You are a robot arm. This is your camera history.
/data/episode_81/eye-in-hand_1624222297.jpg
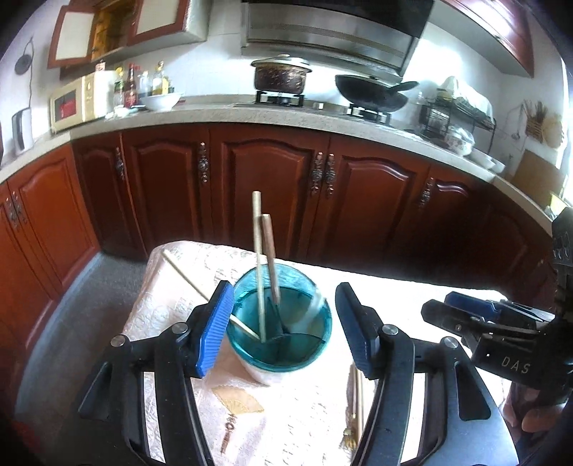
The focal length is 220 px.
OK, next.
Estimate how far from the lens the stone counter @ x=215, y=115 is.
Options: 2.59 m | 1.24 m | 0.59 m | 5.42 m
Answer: 0.59 m
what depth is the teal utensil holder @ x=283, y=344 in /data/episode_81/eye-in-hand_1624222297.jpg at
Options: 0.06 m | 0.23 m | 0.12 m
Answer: 0.23 m
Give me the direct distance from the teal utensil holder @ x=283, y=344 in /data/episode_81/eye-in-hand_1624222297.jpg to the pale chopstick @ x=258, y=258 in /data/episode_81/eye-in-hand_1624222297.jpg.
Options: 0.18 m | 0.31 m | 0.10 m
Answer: 0.10 m
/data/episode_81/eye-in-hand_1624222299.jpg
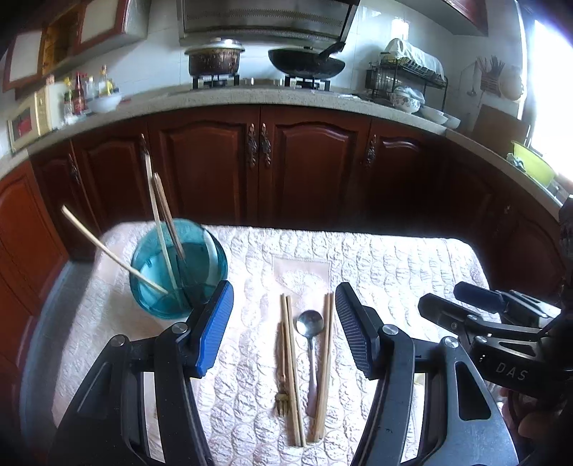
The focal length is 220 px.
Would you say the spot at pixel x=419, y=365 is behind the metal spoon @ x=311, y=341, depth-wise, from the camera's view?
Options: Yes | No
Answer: No
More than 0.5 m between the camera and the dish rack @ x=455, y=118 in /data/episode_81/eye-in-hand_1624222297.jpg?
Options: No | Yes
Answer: Yes
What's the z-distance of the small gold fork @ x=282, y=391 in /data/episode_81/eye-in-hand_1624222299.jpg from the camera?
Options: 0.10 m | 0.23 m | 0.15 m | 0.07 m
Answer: 0.23 m
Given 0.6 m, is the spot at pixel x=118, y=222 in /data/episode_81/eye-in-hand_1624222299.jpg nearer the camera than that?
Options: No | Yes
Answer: No
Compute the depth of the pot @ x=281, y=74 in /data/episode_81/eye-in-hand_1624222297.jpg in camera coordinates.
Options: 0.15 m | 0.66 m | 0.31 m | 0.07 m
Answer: 0.66 m
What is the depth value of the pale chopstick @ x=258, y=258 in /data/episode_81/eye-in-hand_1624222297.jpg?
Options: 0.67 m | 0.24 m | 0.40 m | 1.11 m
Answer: 0.24 m
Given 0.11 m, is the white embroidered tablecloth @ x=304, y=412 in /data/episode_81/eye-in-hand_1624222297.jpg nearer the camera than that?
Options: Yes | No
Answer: No
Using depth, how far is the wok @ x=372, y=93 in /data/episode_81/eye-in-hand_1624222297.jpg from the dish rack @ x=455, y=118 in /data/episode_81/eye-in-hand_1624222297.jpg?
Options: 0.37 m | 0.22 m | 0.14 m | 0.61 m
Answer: 0.61 m
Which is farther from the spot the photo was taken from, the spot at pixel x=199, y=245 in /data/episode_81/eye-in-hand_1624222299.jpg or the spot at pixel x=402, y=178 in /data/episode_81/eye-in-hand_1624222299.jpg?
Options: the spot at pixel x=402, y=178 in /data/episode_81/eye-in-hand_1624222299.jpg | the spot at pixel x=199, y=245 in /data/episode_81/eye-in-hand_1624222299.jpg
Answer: the spot at pixel x=402, y=178 in /data/episode_81/eye-in-hand_1624222299.jpg
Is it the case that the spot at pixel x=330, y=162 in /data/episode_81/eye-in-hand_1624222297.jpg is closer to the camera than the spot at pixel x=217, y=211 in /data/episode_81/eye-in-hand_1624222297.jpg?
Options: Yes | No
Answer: Yes
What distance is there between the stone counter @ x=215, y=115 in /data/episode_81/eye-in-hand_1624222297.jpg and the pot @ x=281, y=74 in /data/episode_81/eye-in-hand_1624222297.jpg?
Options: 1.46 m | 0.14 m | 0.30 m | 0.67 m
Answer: 0.30 m
